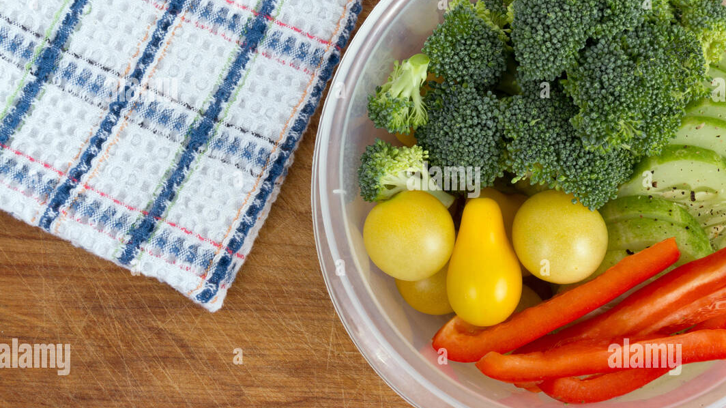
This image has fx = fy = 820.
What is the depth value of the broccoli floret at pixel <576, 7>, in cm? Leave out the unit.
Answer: 23.3
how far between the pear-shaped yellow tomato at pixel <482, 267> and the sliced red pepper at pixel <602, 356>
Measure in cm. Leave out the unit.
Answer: 4.4
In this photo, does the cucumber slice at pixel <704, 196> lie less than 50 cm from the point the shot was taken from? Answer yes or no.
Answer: yes
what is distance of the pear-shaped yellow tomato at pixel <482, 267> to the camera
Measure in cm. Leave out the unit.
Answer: 24.5
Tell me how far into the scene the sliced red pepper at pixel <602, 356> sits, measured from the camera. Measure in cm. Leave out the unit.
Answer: 24.3
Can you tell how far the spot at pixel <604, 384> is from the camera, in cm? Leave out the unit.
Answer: 24.9
